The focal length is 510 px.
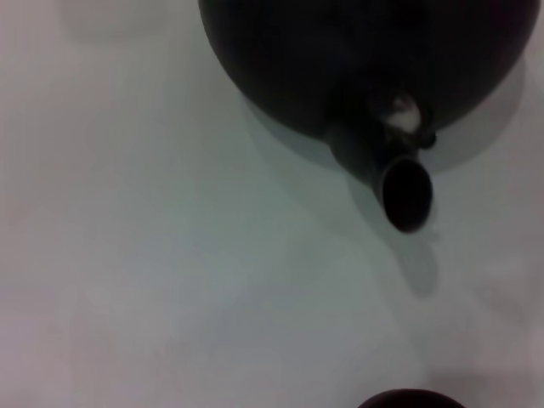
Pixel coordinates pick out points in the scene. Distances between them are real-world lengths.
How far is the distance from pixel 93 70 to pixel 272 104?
9.6 centimetres

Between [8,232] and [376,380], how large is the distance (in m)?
0.154

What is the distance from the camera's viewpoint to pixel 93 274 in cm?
20.1

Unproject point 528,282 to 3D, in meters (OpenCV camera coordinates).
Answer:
(0.100, 0.031, 0.208)

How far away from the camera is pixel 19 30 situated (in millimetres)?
230

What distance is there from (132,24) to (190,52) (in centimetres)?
3.0

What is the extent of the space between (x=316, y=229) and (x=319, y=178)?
0.022 m

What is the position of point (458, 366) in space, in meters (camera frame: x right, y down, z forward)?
(0.069, 0.061, 0.197)

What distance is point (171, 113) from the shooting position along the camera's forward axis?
0.222m

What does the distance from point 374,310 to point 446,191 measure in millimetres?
60

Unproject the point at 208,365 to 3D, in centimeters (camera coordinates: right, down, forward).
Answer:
(-2.6, 6.0, 19.3)

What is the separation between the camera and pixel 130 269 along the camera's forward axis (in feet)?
0.663

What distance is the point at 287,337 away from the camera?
0.647 feet

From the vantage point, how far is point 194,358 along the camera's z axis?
19.4cm

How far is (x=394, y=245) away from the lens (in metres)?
0.210

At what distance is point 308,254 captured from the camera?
20.7 centimetres

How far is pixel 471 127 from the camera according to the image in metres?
0.227

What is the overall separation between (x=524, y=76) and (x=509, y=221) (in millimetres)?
69
